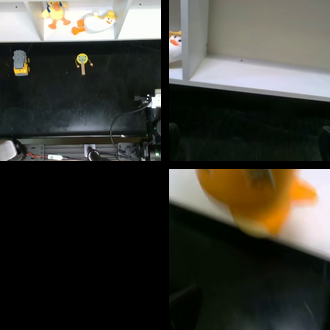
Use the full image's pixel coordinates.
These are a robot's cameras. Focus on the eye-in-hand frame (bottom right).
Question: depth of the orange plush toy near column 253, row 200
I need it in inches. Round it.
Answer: ~5 in

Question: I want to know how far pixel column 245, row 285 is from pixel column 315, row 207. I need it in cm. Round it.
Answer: ~17 cm

